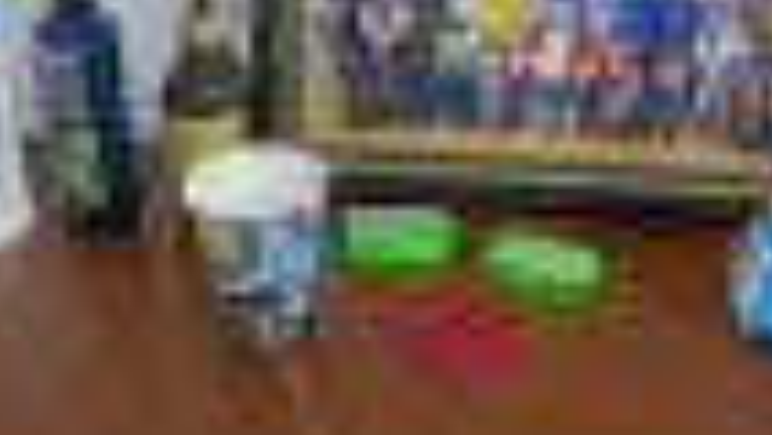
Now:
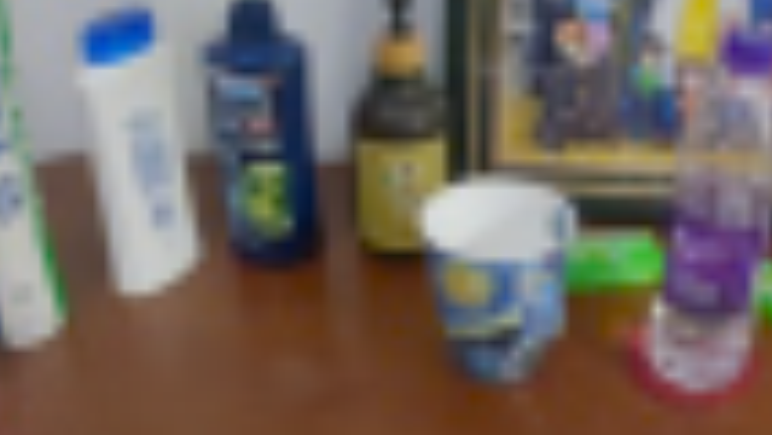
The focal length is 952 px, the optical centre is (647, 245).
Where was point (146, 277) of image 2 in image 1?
out of view
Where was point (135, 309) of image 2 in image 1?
out of view
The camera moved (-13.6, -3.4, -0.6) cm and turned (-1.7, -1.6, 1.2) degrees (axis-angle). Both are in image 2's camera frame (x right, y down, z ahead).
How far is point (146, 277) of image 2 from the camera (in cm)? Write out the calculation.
Match in image 1: out of view, so can't triangulate
Depth by eye ≈ 61.8 cm
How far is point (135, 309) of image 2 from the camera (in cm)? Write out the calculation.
Match in image 1: out of view, so can't triangulate
Depth by eye ≈ 60.9 cm
